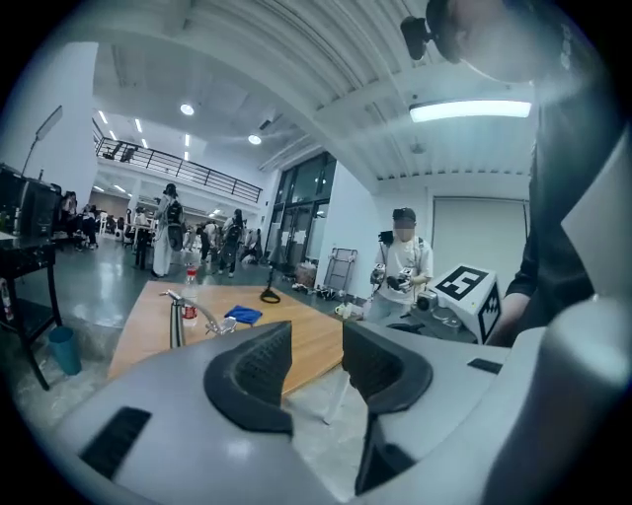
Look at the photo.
Prompt: What's the depth of the spot at (294,220) in this frame? Measure in m. Roughly is fine.
Response: Somewhere near 5.0 m.

Prompt: Say the depth of the spot at (248,277). Measure in m. Roughly is fine.
Response: 3.5 m from the camera.

Prompt: Need the closer of the spot at (309,316) and the spot at (370,171) to the camera.
Response: The spot at (309,316) is the nearer one.

Prompt: Need to know the nearer one: the spot at (258,170) or the spot at (349,279).
Response: The spot at (349,279) sits closer.

